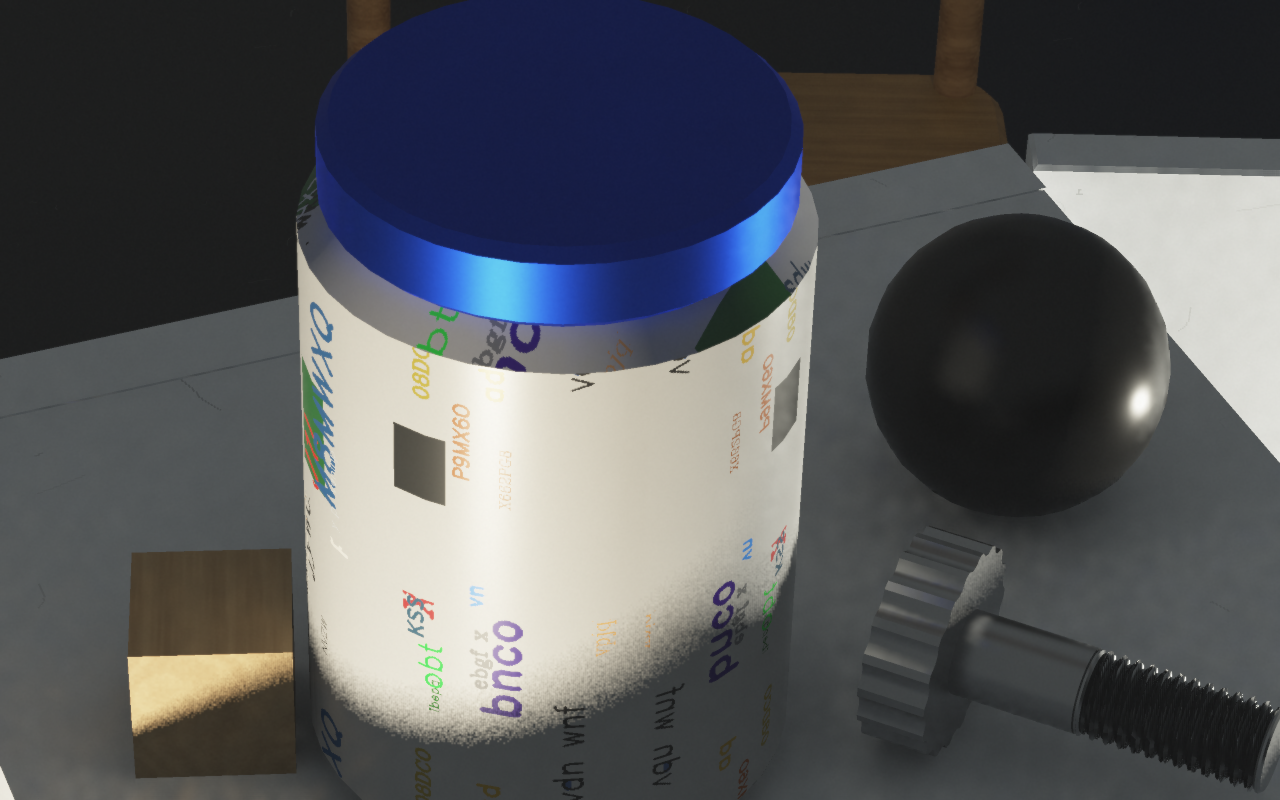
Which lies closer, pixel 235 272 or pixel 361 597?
pixel 361 597

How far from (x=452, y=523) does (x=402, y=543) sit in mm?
12

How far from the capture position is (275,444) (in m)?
0.769

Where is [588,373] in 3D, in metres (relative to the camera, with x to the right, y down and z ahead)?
(-0.008, -0.004, 0.610)

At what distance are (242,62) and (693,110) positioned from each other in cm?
285.2

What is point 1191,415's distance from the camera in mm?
785

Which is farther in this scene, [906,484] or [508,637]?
[906,484]

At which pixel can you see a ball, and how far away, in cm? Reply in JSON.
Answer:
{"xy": [1018, 365], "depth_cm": 72.0}

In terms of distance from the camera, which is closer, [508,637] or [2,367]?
[508,637]

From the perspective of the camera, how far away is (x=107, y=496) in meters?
0.755

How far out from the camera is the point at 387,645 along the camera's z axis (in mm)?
655

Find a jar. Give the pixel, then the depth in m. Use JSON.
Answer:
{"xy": [553, 405], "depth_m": 0.613}

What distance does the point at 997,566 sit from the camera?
701 millimetres

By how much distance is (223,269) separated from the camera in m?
3.207

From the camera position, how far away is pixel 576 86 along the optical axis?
2.089 ft

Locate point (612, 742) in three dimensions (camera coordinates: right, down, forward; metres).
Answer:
(-0.005, 0.056, 0.657)

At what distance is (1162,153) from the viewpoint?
0.858m

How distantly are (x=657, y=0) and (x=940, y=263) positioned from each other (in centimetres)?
283.8
